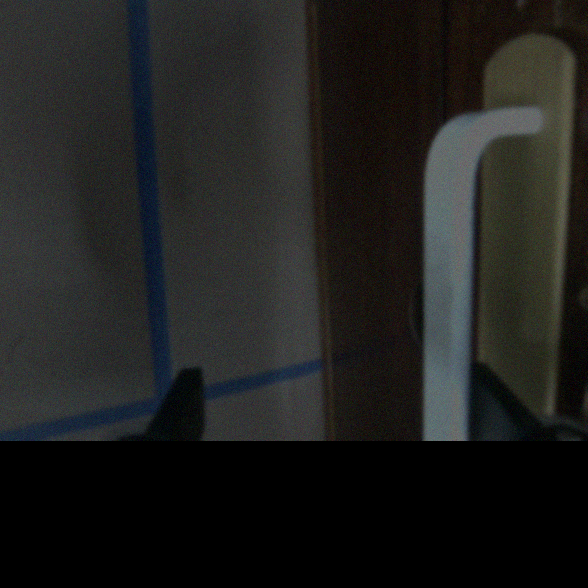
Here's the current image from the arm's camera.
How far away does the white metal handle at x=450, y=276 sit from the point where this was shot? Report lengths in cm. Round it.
12
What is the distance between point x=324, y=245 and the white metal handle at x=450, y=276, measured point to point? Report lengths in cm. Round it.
15
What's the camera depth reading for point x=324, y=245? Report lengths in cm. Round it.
27
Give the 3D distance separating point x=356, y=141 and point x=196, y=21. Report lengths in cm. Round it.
11
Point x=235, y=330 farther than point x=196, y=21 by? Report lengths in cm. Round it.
4
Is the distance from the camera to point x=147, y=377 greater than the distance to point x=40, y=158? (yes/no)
Yes.
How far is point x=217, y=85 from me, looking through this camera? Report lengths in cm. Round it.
24
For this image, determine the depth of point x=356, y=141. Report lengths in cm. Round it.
22
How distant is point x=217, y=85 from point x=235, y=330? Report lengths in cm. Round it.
15
